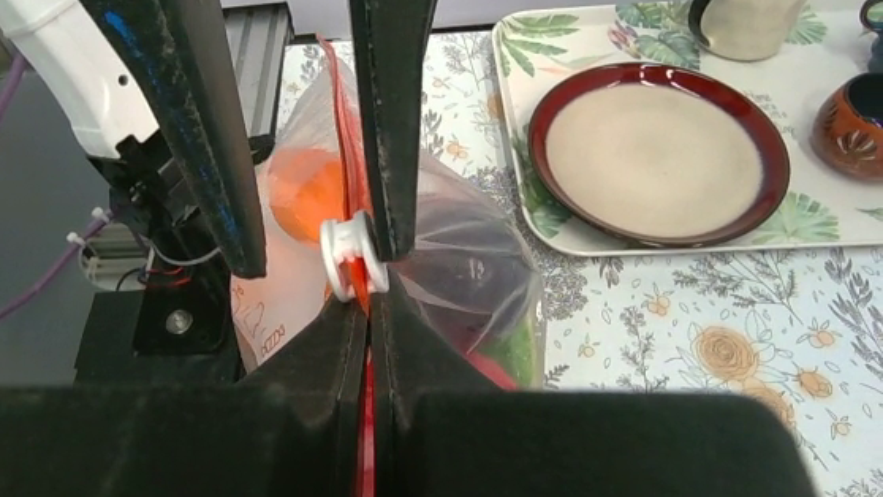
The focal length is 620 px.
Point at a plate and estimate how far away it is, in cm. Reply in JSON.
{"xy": [659, 154], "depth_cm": 52.0}
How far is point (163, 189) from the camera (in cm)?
40.4
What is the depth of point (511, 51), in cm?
63.5
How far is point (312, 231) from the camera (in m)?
0.174
